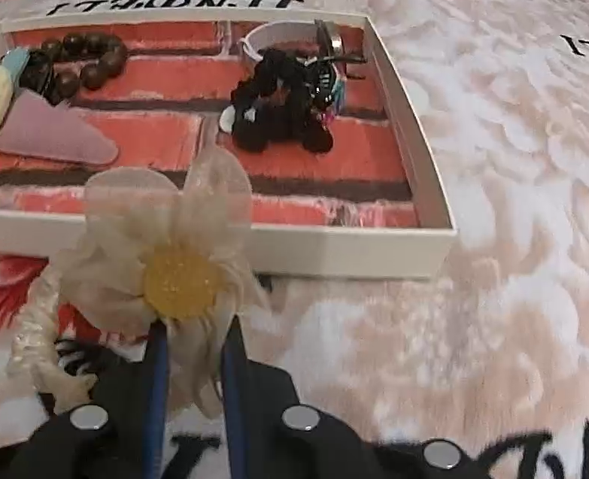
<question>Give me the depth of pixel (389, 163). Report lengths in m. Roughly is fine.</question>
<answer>0.27 m</answer>
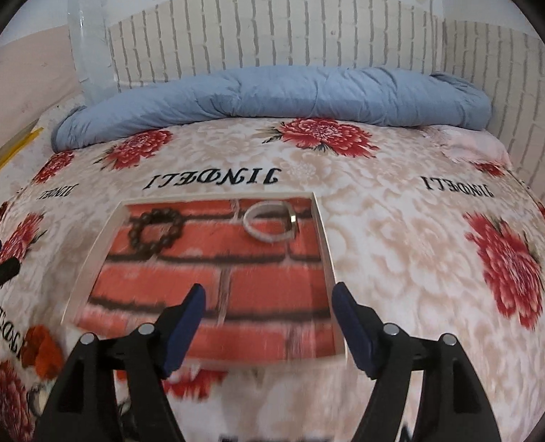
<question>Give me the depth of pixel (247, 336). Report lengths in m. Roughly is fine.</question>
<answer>0.20 m</answer>
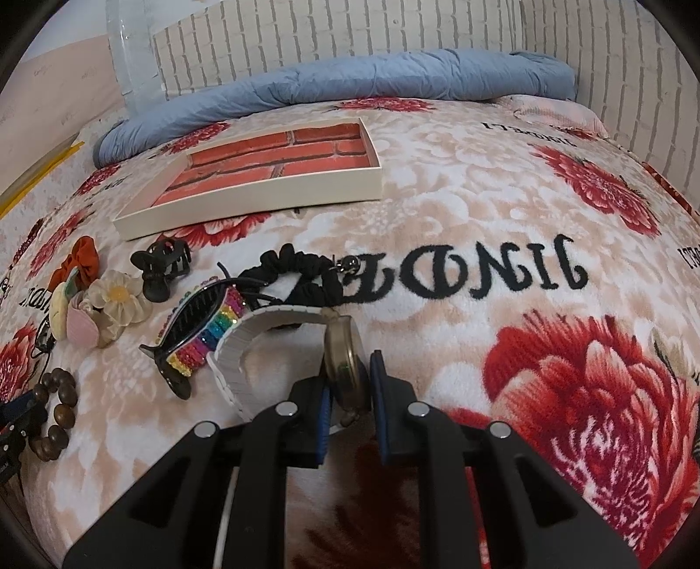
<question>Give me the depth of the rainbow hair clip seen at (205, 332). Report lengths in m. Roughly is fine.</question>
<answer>0.12 m</answer>
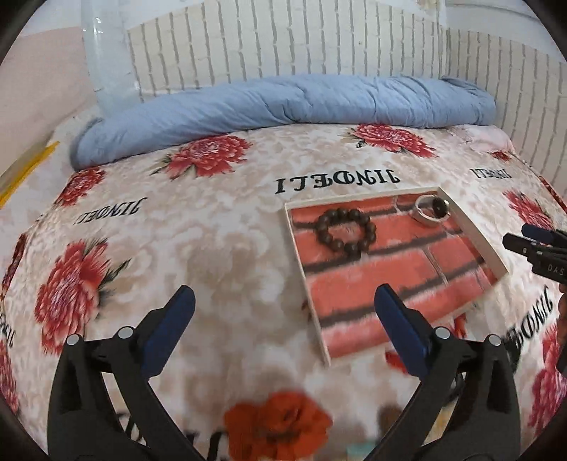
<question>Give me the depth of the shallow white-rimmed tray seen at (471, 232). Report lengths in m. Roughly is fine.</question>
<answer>0.29 m</answer>
